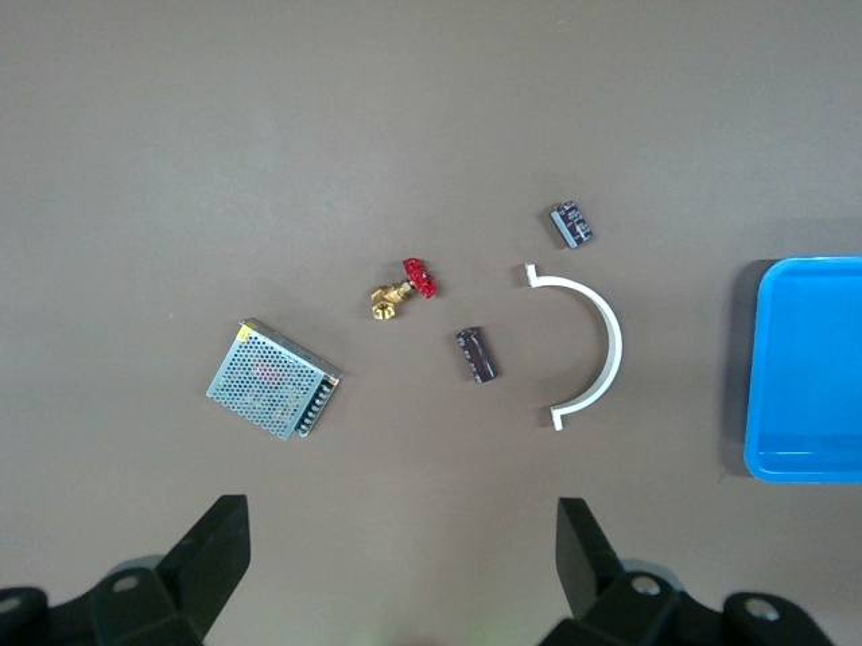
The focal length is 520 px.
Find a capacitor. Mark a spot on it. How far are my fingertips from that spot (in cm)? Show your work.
Where the fingertips would meet: pixel (402, 525), depth ~ 16.4 cm
Capacitor: pixel (476, 357), depth ~ 61.1 cm
Forward = object depth - fingertip depth = 61.1 - 16.4 = 44.7 cm
Right of the fingertips ~ 5.8 cm
Down from the fingertips ~ -2.9 cm
Straight-line distance = sqrt(forward**2 + right**2 + down**2) = sqrt(44.7**2 + 5.8**2 + (-2.9)**2) = 45.2 cm
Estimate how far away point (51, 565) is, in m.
0.693
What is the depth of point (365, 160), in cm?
59.5
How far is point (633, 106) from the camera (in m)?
0.575
